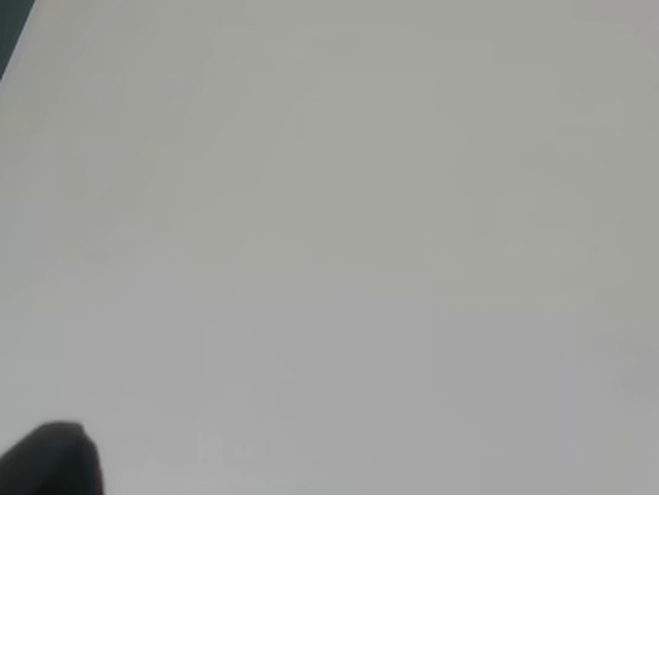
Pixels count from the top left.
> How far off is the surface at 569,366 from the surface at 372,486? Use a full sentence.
The estimated distance from the surface at 569,366 to the surface at 372,486 is 3.3 inches.
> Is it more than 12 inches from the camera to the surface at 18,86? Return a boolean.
true
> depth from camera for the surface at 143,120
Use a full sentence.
In camera coordinates, the surface at 143,120 has a depth of 20.7 inches.
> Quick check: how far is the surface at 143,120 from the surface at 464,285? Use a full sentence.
Going straight from the surface at 143,120 to the surface at 464,285 covers 6.7 inches.
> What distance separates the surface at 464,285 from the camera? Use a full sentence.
The surface at 464,285 appears at a camera distance of 17.8 inches.
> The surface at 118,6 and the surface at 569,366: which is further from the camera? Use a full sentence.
Of the surface at 118,6 and the surface at 569,366, the one with the larger depth is the surface at 118,6.
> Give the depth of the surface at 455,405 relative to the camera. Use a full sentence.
From the lens, the surface at 455,405 is about 16.7 inches away.
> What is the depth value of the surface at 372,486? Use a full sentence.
The surface at 372,486 has a depth from the camera of 16.2 inches.
